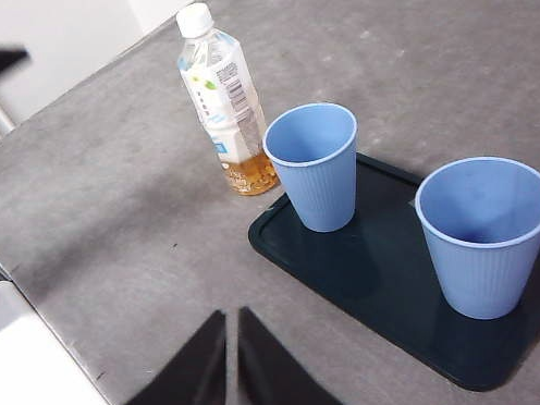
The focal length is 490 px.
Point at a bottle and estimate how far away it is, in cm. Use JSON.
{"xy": [212, 66], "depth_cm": 45.0}
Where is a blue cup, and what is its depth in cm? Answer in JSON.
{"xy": [486, 208], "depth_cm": 37.5}
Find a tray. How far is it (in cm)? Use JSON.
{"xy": [371, 268], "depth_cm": 44.1}
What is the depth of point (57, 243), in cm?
60.6
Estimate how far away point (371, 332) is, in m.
0.405
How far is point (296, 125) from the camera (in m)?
0.462
